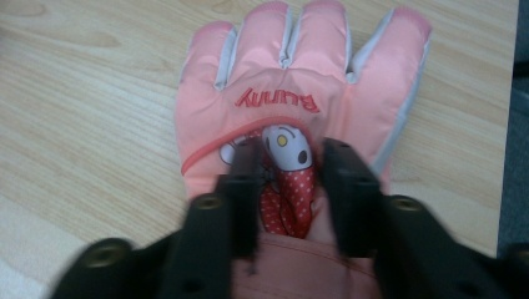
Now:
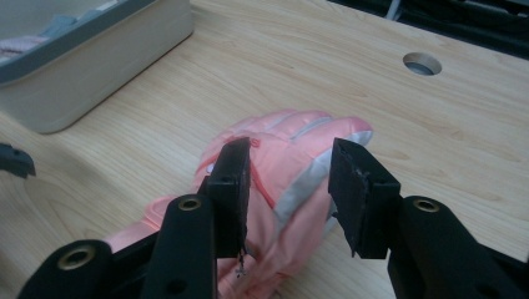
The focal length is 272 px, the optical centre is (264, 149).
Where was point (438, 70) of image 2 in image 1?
out of view
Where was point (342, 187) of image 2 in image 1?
on the gripper
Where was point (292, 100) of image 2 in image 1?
out of view
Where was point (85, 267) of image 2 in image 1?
on the gripper
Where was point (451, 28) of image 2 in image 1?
out of view
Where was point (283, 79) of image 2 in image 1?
out of view
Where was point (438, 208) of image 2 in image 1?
on the gripper
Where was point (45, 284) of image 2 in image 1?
on the gripper
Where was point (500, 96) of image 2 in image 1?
out of view
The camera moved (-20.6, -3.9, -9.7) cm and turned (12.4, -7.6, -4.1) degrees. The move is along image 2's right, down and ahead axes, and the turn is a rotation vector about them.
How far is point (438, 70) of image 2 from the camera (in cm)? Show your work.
Same point in image 1: out of view, so can't triangulate
Estimated depth ≈ 35.4 cm
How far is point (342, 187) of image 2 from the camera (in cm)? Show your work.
Same point in image 1: it moves with the camera, so can't triangulate
Estimated depth ≈ 9.2 cm
